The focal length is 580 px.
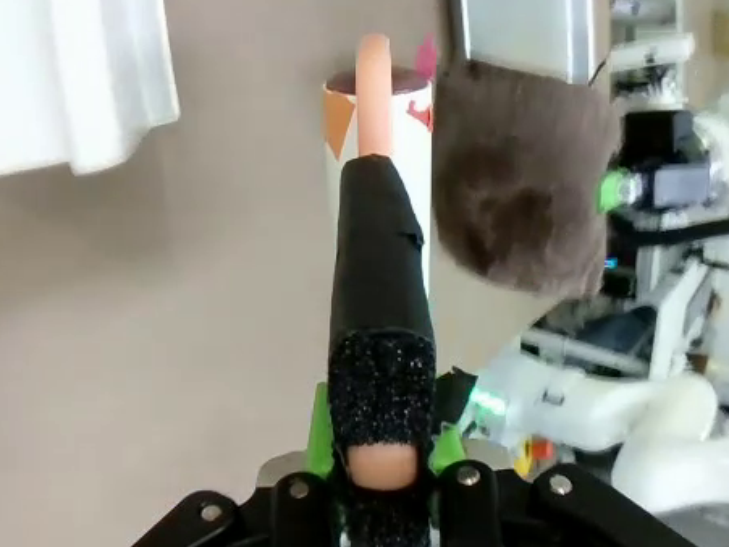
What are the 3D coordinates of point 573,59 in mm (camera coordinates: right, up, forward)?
(281, 292, 721)

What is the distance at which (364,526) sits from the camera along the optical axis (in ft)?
0.388

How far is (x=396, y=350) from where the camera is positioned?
10.8cm

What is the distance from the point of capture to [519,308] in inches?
29.57

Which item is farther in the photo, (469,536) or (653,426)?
(653,426)

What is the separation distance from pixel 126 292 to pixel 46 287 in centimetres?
5.5

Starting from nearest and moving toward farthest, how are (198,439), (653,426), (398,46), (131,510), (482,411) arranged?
(131,510)
(198,439)
(398,46)
(653,426)
(482,411)

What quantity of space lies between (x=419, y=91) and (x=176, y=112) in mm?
203

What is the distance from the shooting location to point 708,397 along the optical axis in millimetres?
795

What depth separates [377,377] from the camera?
109mm

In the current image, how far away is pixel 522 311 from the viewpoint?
75.8cm

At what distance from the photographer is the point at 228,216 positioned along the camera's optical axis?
0.394 metres

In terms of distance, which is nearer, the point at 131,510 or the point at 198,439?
the point at 131,510

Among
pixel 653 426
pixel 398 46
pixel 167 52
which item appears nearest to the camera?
pixel 167 52

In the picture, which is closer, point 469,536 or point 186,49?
point 469,536

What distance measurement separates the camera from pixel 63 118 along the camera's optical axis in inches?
9.26

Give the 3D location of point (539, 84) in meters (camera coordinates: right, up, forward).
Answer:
(0.110, 0.120, 0.347)

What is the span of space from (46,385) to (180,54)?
221 millimetres

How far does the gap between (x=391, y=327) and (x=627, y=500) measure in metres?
0.058

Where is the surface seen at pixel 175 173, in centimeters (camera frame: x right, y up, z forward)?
(-12.2, 6.3, 35.8)

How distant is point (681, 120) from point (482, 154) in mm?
185

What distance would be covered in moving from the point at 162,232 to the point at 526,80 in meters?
0.252

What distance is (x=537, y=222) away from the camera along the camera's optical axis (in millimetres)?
382
